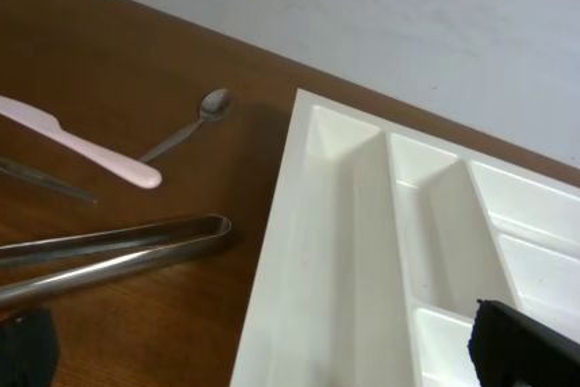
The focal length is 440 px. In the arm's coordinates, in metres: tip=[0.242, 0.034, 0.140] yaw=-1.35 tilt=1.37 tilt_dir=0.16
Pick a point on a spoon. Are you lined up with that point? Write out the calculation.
Spoon: pixel (216, 102)
Going straight down, the gripper lands: below the image
Error right in the image ≈ -0.009 m
Error up in the image ≈ 0.356 m
Image right, in the arm's axes = (cos(yaw), sin(yaw)) = (cos(-1.35), sin(-1.35)) = (0.219, -0.976)
Image up, in the arm's axes = (-sin(yaw), cos(yaw)) = (0.976, 0.219)
Move = error right * image right + error up * image up = -0.009 * (0.219, -0.976) + 0.356 * (0.976, 0.219) = (0.345, 0.087) m
New position = tip + move = (0.242, 0.034) + (0.345, 0.087) = (0.587, 0.121) m
Distance to move = sqrt(0.345^2 + 0.087^2) = 0.356 m
Lined up (within 0.02 m)? 0.356 >= 0.02, so no
